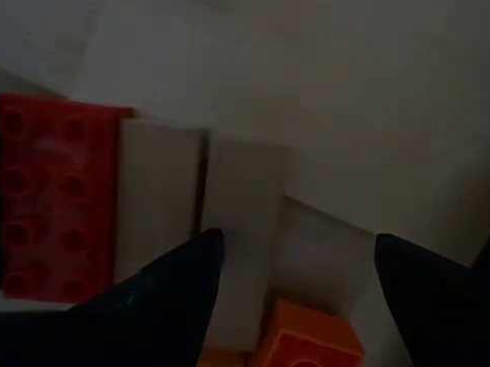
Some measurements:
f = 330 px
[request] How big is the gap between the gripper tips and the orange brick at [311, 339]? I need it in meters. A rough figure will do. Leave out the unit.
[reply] 0.03
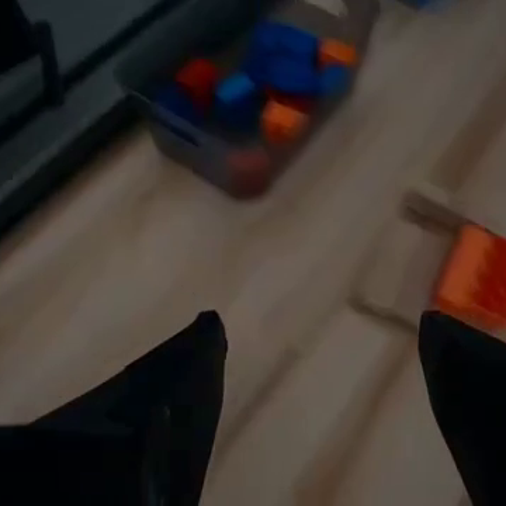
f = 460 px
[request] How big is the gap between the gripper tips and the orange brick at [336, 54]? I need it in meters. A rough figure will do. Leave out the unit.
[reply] 0.36
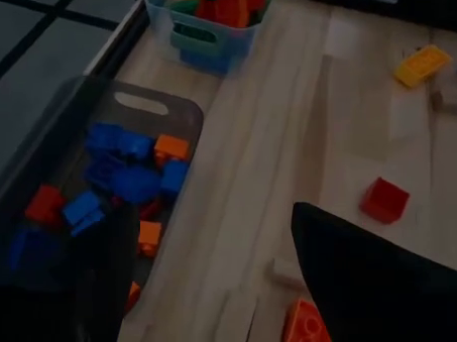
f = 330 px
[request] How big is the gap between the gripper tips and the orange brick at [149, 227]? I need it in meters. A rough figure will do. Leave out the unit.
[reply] 0.18
